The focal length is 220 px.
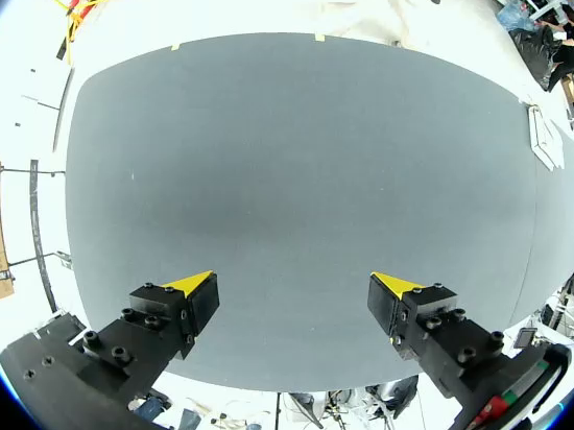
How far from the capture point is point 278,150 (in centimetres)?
30.7

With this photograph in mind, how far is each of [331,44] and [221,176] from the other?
0.940 ft

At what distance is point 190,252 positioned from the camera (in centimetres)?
32.7

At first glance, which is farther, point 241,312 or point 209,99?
point 241,312

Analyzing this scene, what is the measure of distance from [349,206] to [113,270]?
46.5 cm

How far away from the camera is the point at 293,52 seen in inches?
11.33

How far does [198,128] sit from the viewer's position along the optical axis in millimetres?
306

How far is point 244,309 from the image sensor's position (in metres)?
0.334

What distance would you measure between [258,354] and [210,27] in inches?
24.32

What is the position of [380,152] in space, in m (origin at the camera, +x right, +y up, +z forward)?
(0.141, 0.092, 0.303)

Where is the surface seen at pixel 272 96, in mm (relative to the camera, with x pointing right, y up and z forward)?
(-22, 177, 298)

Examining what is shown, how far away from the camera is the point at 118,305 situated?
34.8cm

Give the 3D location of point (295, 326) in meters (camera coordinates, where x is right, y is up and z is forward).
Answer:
(0.014, -0.185, 0.335)

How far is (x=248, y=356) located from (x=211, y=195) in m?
0.296

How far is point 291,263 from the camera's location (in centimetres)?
32.3

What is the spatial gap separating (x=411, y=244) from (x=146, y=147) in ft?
1.546

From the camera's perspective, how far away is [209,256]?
1.071 feet

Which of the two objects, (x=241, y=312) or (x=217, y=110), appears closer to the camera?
(x=217, y=110)

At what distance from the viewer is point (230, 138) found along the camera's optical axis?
0.306 m

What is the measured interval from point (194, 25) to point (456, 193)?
0.594 m
